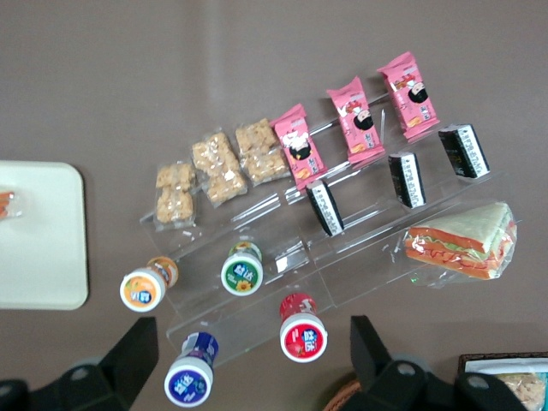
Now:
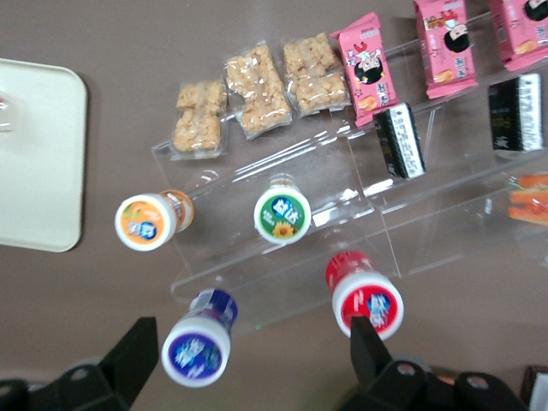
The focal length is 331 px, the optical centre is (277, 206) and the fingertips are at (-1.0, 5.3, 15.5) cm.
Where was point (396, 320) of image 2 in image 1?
[322, 345]
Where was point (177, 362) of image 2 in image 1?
[176, 391]
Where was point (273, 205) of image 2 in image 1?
[234, 269]
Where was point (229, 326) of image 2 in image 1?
[211, 360]
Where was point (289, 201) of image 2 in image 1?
[245, 265]
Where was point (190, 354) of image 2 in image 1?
[184, 385]
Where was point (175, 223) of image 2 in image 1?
[164, 287]
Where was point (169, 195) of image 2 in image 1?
[157, 264]
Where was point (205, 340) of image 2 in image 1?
[193, 374]
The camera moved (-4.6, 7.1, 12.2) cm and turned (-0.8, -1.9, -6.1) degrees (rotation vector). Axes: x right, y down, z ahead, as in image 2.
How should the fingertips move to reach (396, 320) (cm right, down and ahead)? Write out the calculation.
Same point in image 1: (322, 345)
Lens distortion: small
Corrected for the turn = (322, 345) rotated by (0.8, 1.9, 6.1) degrees = (318, 345)
Disparity in x = 318 - 396 = -78 px
Pixels from centre = 318 - 277 = 41 px
Depth = (focal length · move right - pixels from centre · move ahead) / disparity = (331 · (-4.6) - 41 · 12.2) / (-78) = (-1522.6 - 500.2) / (-78) = -2022.8 / (-78) = 25.9 cm
Right of the camera ≈ 9.3 cm
Down from the camera ≈ 9.1 cm
From the fingertips = (right, down, depth) - fingertips = (9.3, 9.1, 25.9) - (-1.0, 5.3, 15.5) = (10.3, 3.8, 10.4) cm
Is that point where the fingertips would close? no
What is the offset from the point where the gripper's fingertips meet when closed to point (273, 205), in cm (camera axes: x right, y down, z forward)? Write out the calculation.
Same point in image 1: (234, 269)
Lens distortion: small
Corrected for the turn = (234, 269) rotated by (0.8, 1.9, 6.1) degrees = (239, 260)
Disparity in y = 260 - 205 = 55 px
Pixels from centre = 260 - 206 = 54 px
Depth = (focal length · move down - pixels from centre · move ahead) / disparity = (331 · 7.1 - 54 · 12.2) / 55 = (2350.1 - 658.8) / 55 = 1691.3 / 55 = 30.8 cm
Right of the camera = (x - centre x) · depth / focal length = (273 - 277) · 30.8 / 331 = -0.4 cm
Down from the camera = (y - centre y) · depth / focal length = (205 - 206) · 30.8 / 331 = -0.1 cm
From the fingertips = (right, down, depth) - fingertips = (-0.4, -0.1, 30.8) - (-1.0, 5.3, 15.5) = (0.6, -5.4, 15.3) cm
Is that point where the fingertips would close? no
